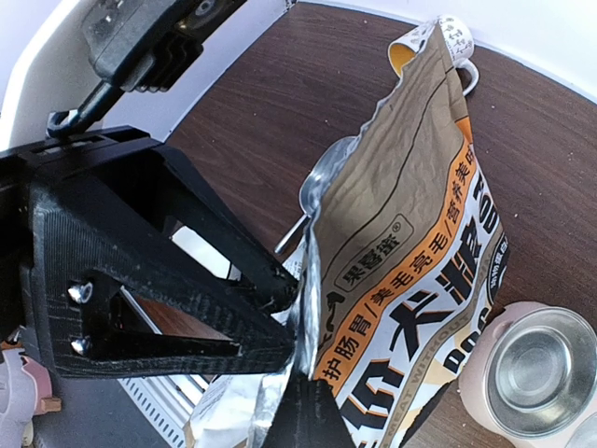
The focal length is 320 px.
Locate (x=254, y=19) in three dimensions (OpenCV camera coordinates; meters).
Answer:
(-0.108, -0.449, 0.600)

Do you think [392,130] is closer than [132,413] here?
Yes

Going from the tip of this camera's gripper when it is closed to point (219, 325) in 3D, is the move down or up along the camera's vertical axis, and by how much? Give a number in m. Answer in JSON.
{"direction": "up", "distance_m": 0.027}

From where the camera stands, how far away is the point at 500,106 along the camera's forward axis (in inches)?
15.94

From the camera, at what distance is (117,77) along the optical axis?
6.7 centimetres

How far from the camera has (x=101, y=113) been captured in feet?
0.274

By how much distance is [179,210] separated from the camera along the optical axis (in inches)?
4.46

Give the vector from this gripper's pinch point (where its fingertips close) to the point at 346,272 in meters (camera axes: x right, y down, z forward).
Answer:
(0.013, -0.038, 0.013)

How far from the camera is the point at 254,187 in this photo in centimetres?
46.9

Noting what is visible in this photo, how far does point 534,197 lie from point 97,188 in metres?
0.460

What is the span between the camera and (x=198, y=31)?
0.083 m

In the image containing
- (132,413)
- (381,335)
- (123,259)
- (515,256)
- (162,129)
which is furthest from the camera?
(162,129)

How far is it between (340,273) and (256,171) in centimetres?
39.5

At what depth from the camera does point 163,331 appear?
0.427 m

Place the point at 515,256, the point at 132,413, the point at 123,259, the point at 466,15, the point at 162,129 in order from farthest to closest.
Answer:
the point at 162,129, the point at 466,15, the point at 132,413, the point at 515,256, the point at 123,259

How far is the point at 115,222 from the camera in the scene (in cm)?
6.8

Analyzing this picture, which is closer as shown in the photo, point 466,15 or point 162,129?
point 466,15

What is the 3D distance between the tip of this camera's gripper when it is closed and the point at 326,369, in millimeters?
15

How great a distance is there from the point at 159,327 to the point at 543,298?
0.535 metres

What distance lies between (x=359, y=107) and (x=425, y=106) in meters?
0.385

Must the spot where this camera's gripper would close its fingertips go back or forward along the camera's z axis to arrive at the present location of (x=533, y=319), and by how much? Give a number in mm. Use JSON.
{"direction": "forward", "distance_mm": 165}

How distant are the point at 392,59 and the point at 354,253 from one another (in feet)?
1.472

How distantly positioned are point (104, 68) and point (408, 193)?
104 mm

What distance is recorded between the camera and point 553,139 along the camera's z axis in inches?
14.31

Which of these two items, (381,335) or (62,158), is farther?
(381,335)

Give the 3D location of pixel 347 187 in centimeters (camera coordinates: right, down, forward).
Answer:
(1.3, -1.0, 9.5)

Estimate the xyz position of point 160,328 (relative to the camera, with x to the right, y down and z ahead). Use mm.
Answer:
(-216, 161, 430)
